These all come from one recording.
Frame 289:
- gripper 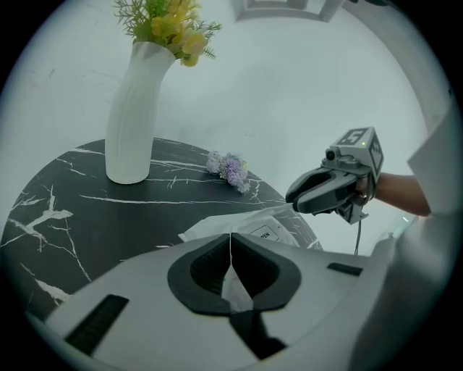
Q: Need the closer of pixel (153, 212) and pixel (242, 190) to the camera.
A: pixel (153, 212)
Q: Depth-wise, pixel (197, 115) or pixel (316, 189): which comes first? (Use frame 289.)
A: pixel (316, 189)
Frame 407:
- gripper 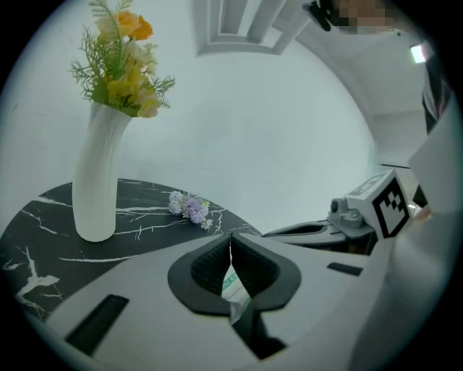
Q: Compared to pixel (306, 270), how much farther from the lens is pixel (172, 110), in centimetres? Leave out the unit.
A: 49.4
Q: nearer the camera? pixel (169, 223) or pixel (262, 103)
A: pixel (169, 223)
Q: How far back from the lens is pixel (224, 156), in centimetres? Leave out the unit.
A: 62.6
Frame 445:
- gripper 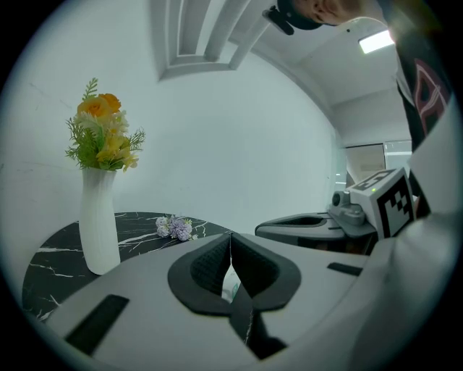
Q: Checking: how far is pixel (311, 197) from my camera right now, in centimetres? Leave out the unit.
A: 120.7
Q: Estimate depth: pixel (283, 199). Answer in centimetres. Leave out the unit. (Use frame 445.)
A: 97.7
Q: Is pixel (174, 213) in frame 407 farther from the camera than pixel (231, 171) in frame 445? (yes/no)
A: No.
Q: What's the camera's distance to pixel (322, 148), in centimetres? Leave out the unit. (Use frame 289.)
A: 48.7
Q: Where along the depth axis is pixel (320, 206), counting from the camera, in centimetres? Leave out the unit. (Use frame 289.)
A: 11.9
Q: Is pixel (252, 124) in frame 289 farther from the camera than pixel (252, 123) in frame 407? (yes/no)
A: No.
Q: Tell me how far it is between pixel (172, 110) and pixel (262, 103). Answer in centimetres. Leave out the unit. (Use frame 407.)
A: 56.7
